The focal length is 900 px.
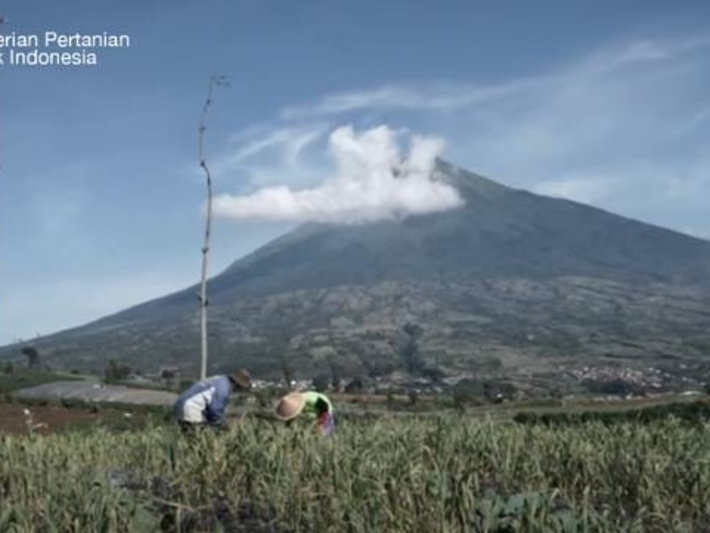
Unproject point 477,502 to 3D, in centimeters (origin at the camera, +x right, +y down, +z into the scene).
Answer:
(81, 156, 592)

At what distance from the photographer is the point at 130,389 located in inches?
3078

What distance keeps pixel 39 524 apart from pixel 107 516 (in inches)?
29.1

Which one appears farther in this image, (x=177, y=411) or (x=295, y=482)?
(x=177, y=411)

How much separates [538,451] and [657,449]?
105 centimetres

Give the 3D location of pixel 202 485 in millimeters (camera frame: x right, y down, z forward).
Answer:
(-1403, 2016, 8272)

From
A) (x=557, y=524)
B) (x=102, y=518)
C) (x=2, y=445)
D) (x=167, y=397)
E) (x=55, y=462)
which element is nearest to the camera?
(x=557, y=524)

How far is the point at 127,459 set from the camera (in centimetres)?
990

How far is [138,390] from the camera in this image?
250 feet

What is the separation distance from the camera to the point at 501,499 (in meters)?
5.84

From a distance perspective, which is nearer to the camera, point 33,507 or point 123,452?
point 33,507

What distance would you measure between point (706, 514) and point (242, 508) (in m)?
3.68

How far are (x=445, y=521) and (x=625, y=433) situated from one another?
168 inches

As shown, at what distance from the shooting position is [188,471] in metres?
8.36

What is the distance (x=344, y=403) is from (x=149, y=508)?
6209 cm

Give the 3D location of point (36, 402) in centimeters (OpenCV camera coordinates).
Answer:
(-1754, 747, 4926)

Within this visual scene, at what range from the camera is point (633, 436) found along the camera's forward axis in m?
9.07

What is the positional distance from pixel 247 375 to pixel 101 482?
17.0ft

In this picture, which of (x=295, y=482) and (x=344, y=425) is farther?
(x=344, y=425)

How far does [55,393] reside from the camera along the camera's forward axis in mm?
71717

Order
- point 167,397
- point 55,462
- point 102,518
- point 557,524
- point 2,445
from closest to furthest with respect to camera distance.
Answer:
1. point 557,524
2. point 102,518
3. point 55,462
4. point 2,445
5. point 167,397

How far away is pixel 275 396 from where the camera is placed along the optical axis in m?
60.8

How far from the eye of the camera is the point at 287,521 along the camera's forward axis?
693 centimetres
